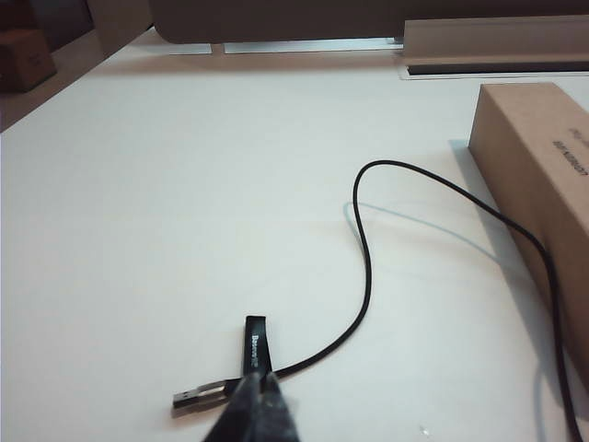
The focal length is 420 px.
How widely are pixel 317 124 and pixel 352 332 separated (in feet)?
0.993

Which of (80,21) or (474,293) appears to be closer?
(474,293)

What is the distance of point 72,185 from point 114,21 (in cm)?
251.6

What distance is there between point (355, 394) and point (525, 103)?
280 millimetres

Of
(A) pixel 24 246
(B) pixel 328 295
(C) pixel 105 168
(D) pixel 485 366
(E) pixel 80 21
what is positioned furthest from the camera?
(E) pixel 80 21

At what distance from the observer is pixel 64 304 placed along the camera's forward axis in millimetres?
282

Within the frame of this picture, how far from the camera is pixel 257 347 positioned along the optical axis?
23.3cm

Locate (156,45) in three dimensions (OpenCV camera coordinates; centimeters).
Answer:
(-28.3, -34.4, 81.8)

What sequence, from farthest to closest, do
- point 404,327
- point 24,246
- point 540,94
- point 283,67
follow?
1. point 283,67
2. point 540,94
3. point 24,246
4. point 404,327

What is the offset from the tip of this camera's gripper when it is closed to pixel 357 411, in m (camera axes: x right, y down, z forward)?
(0.037, 0.058, 0.119)

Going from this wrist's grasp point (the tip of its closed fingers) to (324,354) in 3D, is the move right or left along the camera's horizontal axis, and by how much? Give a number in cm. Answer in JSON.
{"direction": "right", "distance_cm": 2.2}

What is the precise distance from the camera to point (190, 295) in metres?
0.284

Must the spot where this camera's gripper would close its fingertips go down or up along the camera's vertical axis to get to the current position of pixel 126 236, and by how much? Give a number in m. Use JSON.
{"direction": "up", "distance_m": 0.027}

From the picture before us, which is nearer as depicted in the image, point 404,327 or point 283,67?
point 404,327

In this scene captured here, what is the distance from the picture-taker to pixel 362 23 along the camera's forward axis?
697 mm

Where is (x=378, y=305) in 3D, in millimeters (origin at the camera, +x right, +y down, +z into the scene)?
(49, 54, 269)

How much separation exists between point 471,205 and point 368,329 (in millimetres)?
161

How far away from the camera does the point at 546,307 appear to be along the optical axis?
0.858ft

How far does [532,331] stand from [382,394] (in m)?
0.101

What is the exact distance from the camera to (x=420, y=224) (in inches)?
13.17

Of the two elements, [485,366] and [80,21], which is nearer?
[485,366]

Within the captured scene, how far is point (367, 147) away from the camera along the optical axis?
443mm

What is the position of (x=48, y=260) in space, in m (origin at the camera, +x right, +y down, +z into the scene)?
(-0.193, 0.029, 0.319)

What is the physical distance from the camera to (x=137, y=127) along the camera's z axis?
1.669 feet

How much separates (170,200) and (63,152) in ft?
0.589

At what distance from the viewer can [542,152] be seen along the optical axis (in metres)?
0.286

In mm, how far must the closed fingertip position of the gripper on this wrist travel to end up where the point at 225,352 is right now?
160
